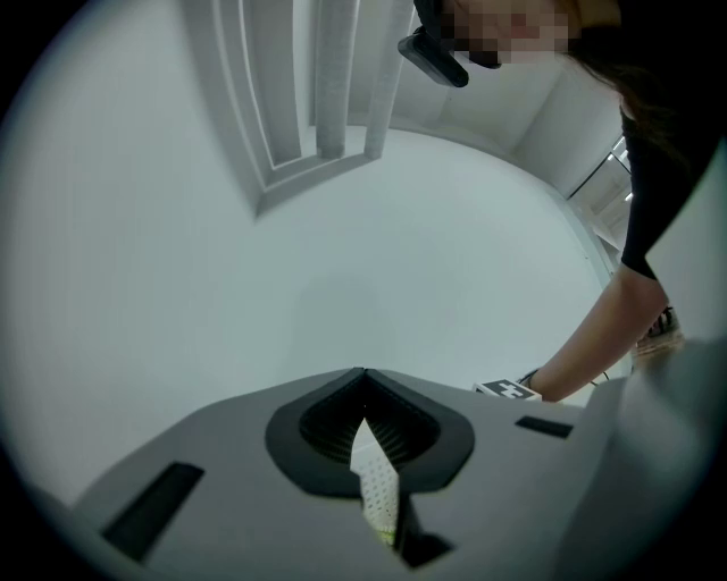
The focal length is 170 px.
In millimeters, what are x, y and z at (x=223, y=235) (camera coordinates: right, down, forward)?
(-373, -139, 365)

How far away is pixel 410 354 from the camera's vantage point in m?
0.437

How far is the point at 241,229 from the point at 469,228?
0.863m

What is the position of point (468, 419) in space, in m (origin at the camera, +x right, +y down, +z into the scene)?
(0.040, 0.051, 0.051)

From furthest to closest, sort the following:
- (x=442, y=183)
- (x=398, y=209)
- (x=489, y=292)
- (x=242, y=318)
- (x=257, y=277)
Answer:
(x=442, y=183)
(x=398, y=209)
(x=489, y=292)
(x=257, y=277)
(x=242, y=318)

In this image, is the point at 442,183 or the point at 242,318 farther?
the point at 442,183

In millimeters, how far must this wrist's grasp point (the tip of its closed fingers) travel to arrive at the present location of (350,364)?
335

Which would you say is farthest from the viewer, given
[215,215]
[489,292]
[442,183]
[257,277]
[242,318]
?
[442,183]

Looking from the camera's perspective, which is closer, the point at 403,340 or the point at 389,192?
the point at 403,340

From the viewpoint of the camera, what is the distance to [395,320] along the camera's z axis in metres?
0.466

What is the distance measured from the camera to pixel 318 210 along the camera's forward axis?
0.584 m

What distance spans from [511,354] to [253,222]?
1.022 m

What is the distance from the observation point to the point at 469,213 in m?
0.690

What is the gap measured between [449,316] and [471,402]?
0.477 meters

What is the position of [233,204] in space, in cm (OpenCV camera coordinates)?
(-38.4, -24.4, 39.9)

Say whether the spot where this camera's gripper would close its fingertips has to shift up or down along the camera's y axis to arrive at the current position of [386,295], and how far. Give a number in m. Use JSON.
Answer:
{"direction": "up", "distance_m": 0.032}

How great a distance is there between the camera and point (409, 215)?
0.626 metres

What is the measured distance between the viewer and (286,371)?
38.2cm

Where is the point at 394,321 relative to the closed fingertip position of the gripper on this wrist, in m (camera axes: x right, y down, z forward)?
(0.074, 0.039, 0.355)

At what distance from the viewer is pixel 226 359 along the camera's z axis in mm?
343

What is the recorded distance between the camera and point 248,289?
44.3 cm

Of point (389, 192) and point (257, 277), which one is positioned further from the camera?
point (389, 192)

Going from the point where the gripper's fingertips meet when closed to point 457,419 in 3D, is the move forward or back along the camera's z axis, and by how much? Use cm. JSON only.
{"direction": "back", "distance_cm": 5.7}

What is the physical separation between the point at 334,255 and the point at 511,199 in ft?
3.963

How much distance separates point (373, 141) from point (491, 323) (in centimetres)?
94.6

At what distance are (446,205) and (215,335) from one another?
940mm

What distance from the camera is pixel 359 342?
0.433 m
